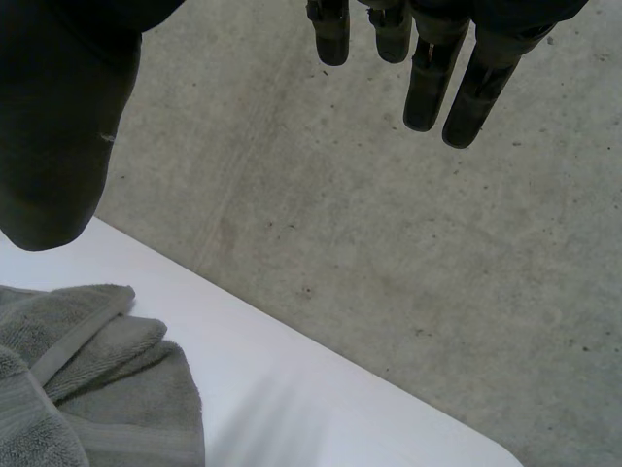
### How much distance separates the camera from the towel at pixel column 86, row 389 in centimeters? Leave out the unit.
38.2

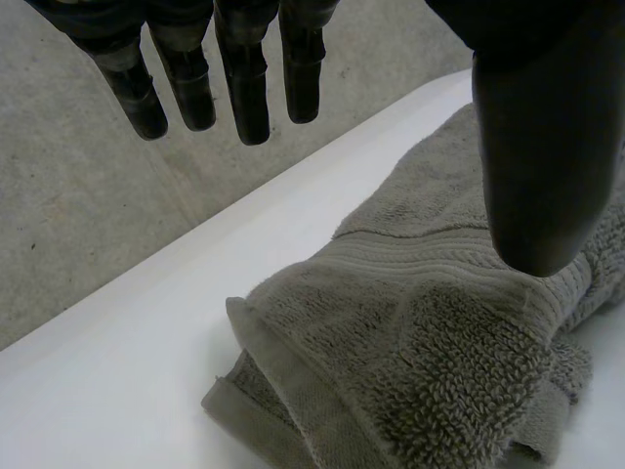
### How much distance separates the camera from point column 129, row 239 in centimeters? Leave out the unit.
59.7

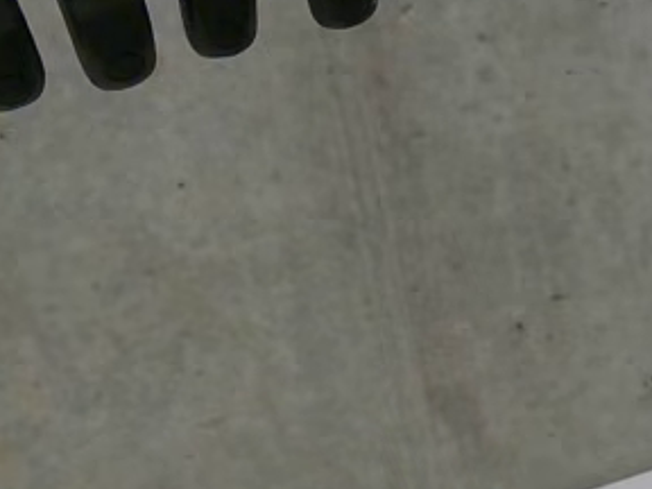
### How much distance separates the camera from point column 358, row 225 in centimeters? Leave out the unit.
68.3

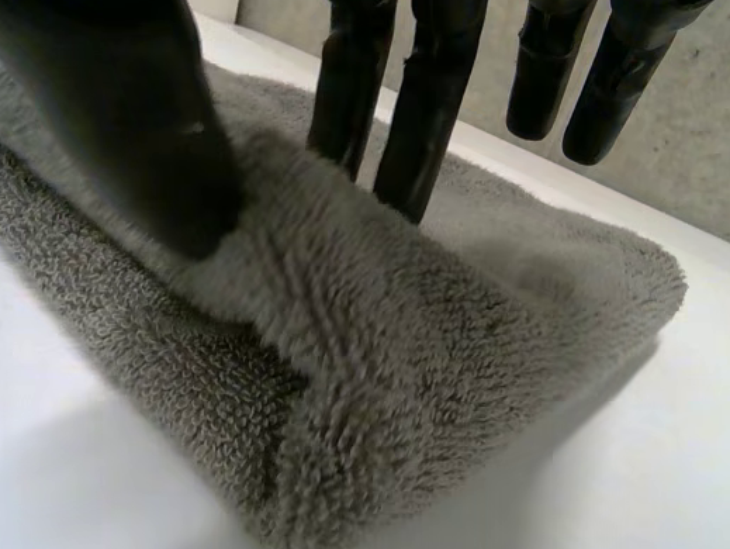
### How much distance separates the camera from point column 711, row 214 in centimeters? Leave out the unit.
56.4

